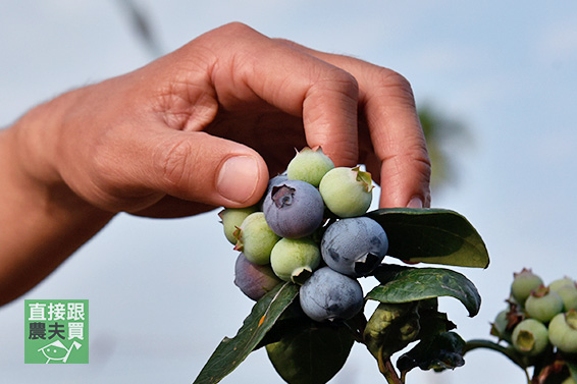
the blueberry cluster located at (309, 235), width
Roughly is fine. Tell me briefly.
The blueberry cluster located at (309, 235): about 43 mm.
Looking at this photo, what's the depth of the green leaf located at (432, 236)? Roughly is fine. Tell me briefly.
Somewhere near 241 mm.
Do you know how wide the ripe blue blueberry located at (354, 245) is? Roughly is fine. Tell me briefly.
I'd put it at 17 mm.
